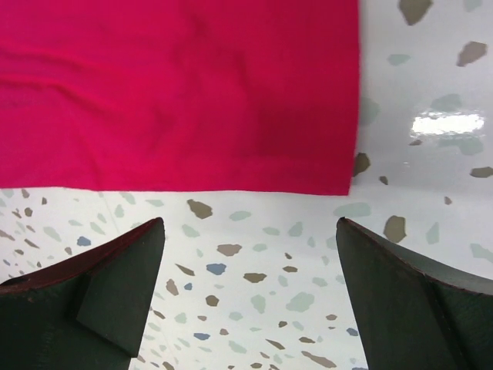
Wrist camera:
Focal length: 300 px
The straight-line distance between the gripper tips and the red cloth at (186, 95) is 8.6 cm.
